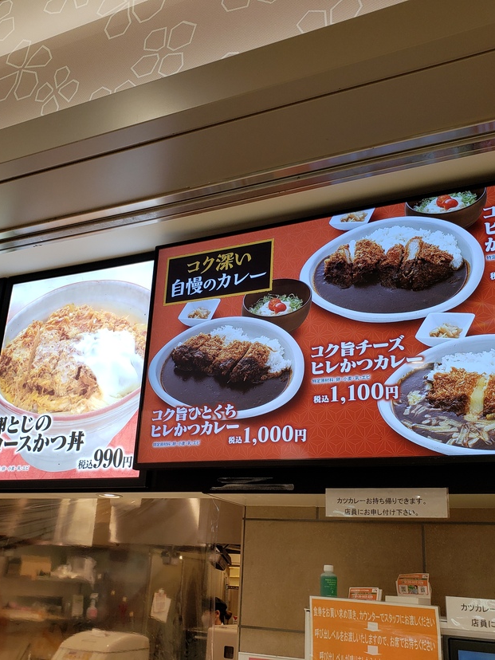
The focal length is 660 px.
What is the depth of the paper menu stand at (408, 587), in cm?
162.6
